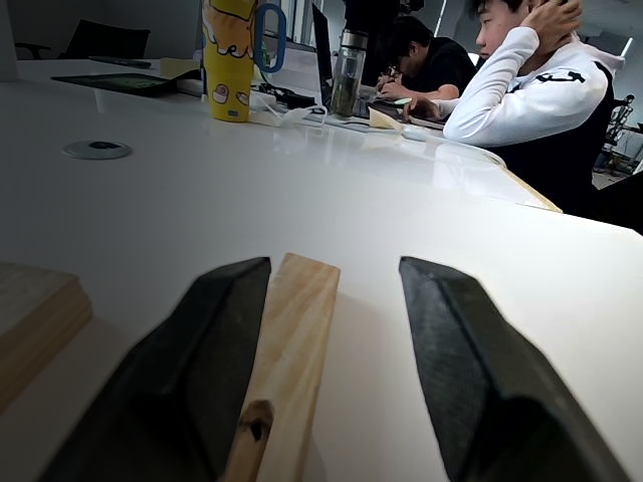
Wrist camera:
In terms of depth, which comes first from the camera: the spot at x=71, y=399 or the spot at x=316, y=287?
spot at x=71, y=399
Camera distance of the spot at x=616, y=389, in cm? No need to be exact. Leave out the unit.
16
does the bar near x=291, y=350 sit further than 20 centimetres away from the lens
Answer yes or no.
No
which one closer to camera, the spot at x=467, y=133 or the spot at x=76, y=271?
spot at x=76, y=271
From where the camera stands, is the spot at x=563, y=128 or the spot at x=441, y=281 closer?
spot at x=441, y=281
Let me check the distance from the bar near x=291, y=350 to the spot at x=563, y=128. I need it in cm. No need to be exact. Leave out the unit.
86
